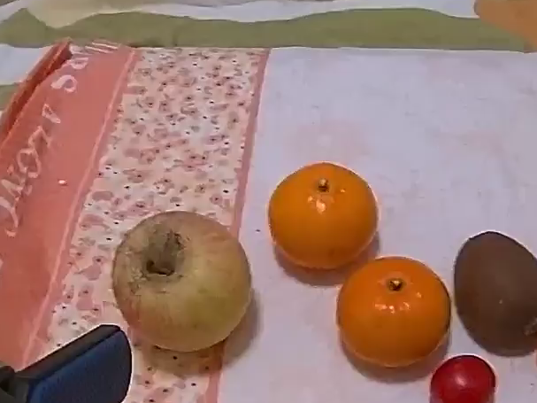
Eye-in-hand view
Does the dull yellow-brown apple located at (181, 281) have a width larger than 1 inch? yes
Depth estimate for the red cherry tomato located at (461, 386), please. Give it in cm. 30.4 centimeters
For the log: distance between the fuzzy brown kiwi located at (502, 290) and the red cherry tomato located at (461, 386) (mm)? 56 millimeters
